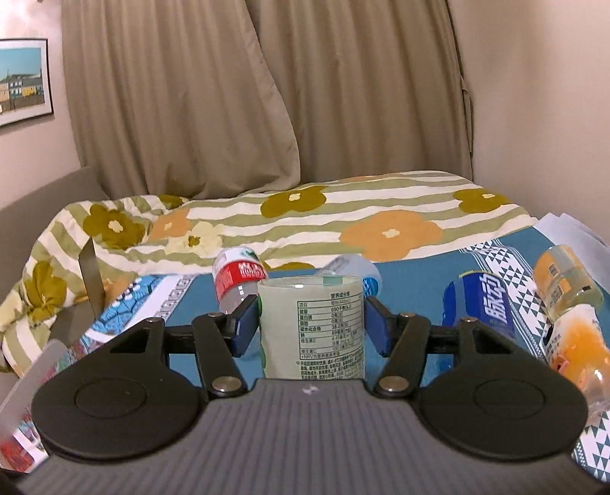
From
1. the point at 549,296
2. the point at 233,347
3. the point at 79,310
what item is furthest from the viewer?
the point at 79,310

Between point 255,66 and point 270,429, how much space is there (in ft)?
4.362

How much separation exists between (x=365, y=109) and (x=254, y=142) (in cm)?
56.3

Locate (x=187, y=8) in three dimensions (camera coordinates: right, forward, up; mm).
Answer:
(-624, 1008, 1155)

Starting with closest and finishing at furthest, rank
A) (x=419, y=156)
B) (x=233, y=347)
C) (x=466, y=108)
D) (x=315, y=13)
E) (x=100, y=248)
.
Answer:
1. (x=233, y=347)
2. (x=100, y=248)
3. (x=315, y=13)
4. (x=466, y=108)
5. (x=419, y=156)

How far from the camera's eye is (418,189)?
3.386 ft

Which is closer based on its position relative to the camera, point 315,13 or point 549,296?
point 549,296

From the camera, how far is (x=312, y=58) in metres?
1.158

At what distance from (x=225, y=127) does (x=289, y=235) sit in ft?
2.466

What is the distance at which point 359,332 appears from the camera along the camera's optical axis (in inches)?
4.87

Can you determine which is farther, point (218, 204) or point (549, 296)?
point (218, 204)

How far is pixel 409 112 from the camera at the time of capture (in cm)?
126.3

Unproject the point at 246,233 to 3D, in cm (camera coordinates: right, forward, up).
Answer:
(-22.1, 98.6, 0.3)

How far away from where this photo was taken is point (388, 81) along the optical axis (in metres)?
1.207

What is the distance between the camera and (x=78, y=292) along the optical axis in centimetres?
73.1

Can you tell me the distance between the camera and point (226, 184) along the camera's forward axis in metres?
1.453

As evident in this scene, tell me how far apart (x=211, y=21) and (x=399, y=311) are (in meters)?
1.448

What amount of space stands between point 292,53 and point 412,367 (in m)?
1.423

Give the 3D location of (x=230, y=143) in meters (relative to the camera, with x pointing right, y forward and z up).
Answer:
(-0.393, 1.334, 0.453)

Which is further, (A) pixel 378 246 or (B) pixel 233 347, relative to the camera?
(A) pixel 378 246

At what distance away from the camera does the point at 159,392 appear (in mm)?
49

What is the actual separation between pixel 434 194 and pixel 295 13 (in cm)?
104.9

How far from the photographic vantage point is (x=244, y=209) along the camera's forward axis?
1116 millimetres
